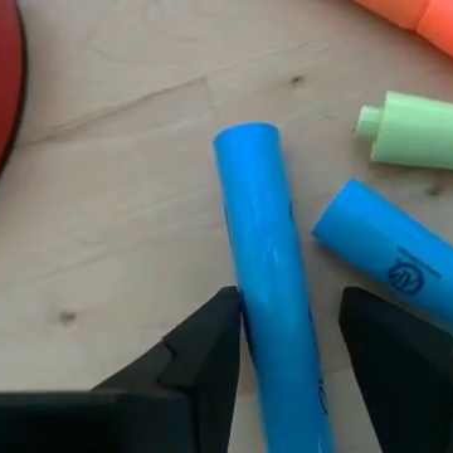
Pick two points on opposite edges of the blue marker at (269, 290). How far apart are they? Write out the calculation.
Real size ≈ 1.6 cm
Edge pixels: (241, 296), (306, 284)
Apparent size = √((306 - 241)² + (296 - 284)²) = 66 px
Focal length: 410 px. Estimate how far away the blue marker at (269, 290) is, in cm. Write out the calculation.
Depth = focal length × real size / apparent size = 410 × 1.6 / 66 = 9.9 cm
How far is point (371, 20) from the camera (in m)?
0.12
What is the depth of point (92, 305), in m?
0.12
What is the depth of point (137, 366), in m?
0.07
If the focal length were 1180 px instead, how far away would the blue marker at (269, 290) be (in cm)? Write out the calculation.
Depth = focal length × real size / apparent size = 1180 × 1.6 / 66 = 28.6 cm
